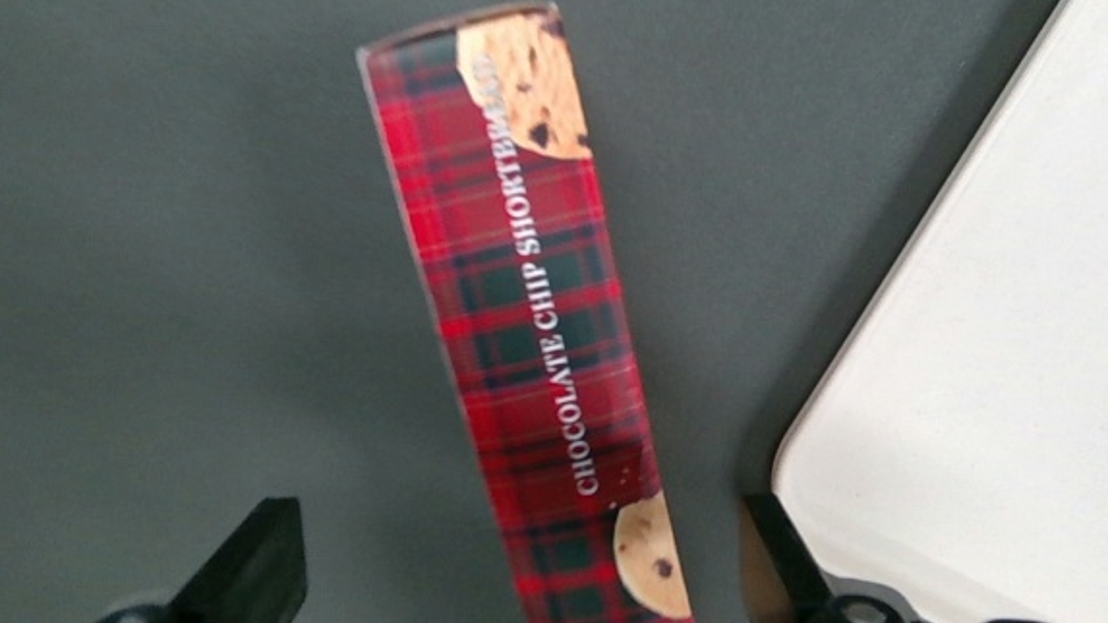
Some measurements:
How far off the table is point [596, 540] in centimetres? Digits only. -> 8.6
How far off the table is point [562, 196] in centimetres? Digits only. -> 8.6
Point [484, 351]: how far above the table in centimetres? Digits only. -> 8.7
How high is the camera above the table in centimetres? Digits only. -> 23.3
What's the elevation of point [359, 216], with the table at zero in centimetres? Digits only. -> 0.0
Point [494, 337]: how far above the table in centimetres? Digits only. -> 8.7
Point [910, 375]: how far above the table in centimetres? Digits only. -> 0.0
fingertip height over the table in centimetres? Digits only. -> 8.2
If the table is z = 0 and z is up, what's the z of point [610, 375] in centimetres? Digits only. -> 8.6
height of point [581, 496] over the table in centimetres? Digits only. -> 8.6
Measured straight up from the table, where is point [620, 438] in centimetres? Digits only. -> 8.5
